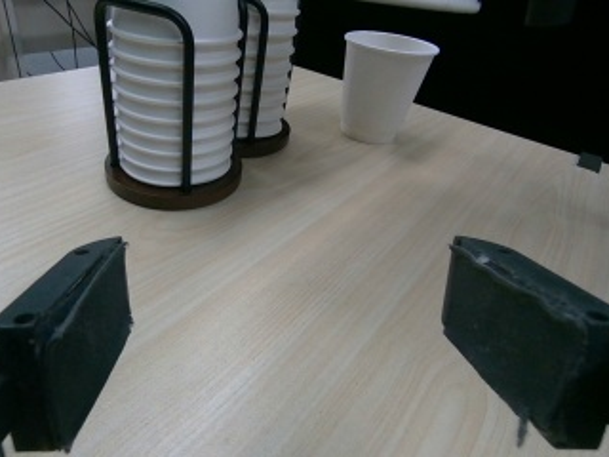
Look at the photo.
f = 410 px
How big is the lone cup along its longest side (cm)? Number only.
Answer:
11.1
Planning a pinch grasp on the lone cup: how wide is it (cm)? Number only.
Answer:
6.9
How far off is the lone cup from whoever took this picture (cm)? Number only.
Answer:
38.3
